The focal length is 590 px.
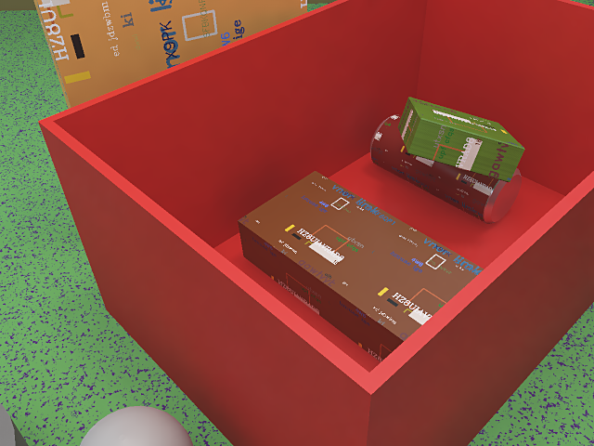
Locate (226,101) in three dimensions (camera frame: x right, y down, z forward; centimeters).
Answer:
(-5.2, -9.0, 44.1)

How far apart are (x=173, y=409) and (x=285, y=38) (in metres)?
0.280

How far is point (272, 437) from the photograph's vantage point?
0.309 meters

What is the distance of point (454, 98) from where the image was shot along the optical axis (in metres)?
0.588

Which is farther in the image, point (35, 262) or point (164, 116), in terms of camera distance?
point (35, 262)

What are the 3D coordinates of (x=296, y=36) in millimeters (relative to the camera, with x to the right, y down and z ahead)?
(0, -144, 460)

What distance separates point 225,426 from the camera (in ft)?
1.200

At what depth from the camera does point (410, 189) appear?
0.563 meters

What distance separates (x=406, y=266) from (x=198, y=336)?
167 millimetres

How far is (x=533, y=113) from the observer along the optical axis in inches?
20.96

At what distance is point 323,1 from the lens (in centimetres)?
92.5

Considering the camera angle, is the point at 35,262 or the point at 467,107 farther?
the point at 467,107

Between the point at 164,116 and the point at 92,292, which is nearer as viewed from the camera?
the point at 164,116

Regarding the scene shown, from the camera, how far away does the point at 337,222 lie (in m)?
0.457

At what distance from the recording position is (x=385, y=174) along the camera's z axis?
581 mm

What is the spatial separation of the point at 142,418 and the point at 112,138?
0.177 meters

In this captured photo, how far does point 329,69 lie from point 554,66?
0.188m

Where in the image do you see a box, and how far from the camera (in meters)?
[353, 262], 0.425 meters
